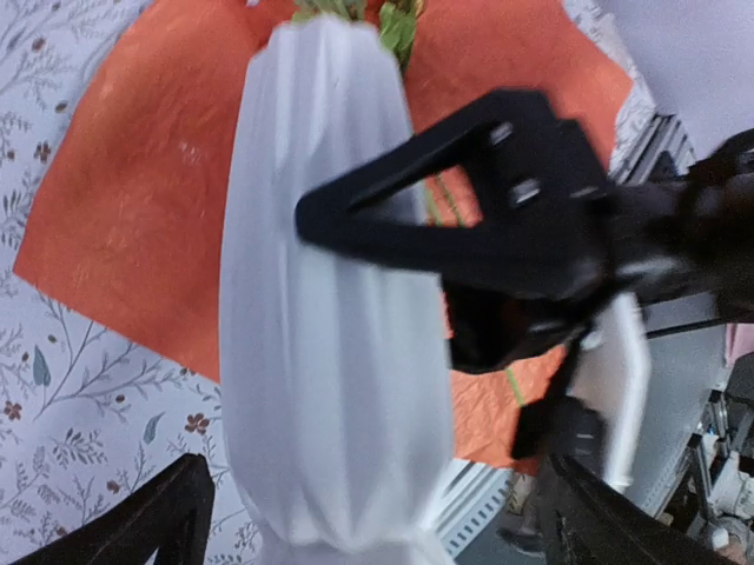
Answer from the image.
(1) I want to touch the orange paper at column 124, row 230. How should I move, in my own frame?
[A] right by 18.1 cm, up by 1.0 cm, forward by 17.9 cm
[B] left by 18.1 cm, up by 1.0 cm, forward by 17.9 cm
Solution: [B] left by 18.1 cm, up by 1.0 cm, forward by 17.9 cm
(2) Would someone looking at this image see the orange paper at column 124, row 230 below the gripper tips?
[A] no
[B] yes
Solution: [A] no
